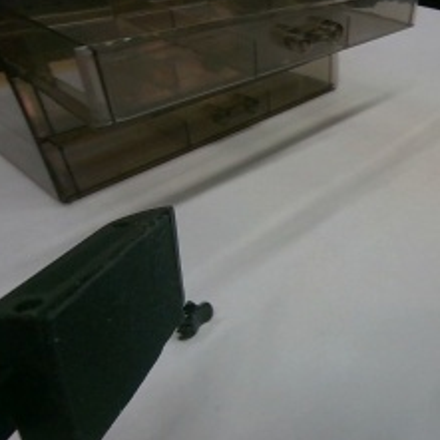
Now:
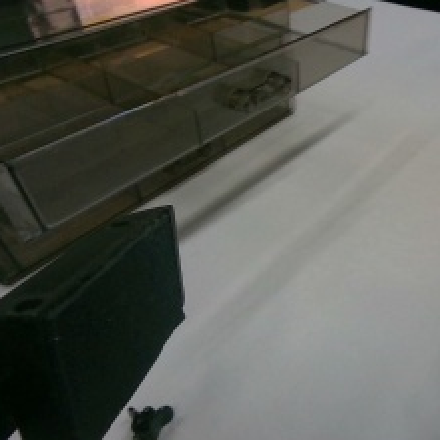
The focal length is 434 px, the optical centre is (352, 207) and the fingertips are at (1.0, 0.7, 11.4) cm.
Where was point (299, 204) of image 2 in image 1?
[338, 160]
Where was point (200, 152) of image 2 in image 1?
[248, 107]
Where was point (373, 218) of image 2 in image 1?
[409, 176]
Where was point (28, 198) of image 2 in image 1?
[105, 85]
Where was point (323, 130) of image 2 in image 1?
[364, 103]
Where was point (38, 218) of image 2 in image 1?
[111, 108]
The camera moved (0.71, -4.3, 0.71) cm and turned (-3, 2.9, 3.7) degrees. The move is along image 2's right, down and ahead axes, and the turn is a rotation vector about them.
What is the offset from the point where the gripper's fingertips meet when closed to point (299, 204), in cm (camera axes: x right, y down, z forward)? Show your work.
Same point in image 1: (338, 160)
Lens distortion: small
With the camera's turn undone = (338, 160) rotated by (3, -2.9, -3.7) degrees = (312, 138)
Shift in y = 138 - 204 = -66 px
Pixels from centre = 138 - 207 = -69 px
Depth = (focal length * move down - pixels from centre * move ahead) / shift = (434 * (-4.3) - (-69) * 0.71) / (-66) = (-1866.2 - (-48.99)) / (-66) = -1817.21 / (-66) = 27.5 cm
Right of the camera = (x - centre x) * depth / focal length = (299 - 352) * 27.5 / 434 = -3.4 cm
Down from the camera = (y - centre y) * depth / focal length = (204 - 207) * 27.5 / 434 = -0.2 cm
Offset = (right, down, depth) - fingertips = (-3.4, -0.2, 27.5) - (1.0, 0.7, 11.4) = (-4.4, -0.9, 16.1) cm
Between the fingers? no
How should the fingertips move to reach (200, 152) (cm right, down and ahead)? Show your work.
Same point in image 1: (248, 107)
Lens distortion: small
With the camera's turn undone = (248, 107) rotated by (3, -2.9, -3.7) degrees = (216, 89)
Shift in y = 89 - 152 = -63 px
Pixels from centre = 89 - 207 = -118 px
Depth = (focal length * move down - pixels from centre * move ahead) / shift = (434 * (-4.3) - (-118) * 0.71) / (-63) = (-1866.2 - (-83.78)) / (-63) = -1782.42 / (-63) = 28.3 cm
Right of the camera = (x - centre x) * depth / focal length = (200 - 352) * 28.3 / 434 = -9.9 cm
Down from the camera = (y - centre y) * depth / focal length = (152 - 207) * 28.3 / 434 = -3.6 cm
Offset = (right, down, depth) - fingertips = (-9.9, -3.6, 28.3) - (1.0, 0.7, 11.4) = (-10.9, -4.3, 16.9) cm
Between the fingers? no
